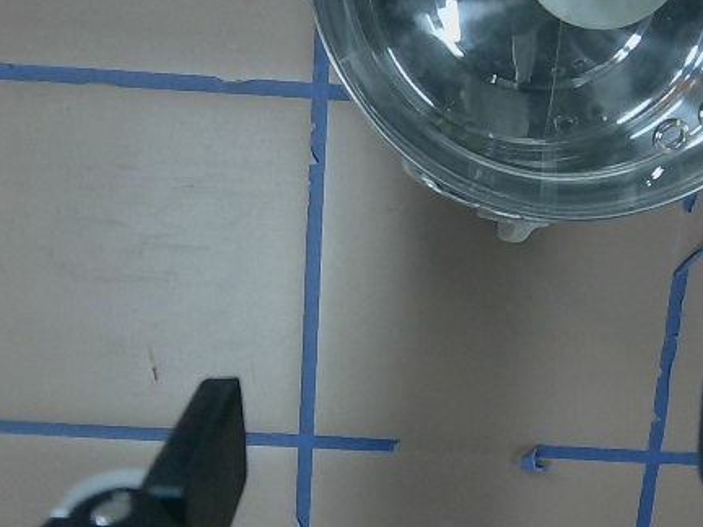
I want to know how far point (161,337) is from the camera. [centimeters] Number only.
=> 49.0
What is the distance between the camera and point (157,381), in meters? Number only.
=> 0.498
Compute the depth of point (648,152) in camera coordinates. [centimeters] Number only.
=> 33.2
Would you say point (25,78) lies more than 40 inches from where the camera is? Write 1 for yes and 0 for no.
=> 0
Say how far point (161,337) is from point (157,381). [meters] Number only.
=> 0.030
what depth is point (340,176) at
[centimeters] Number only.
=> 45.7
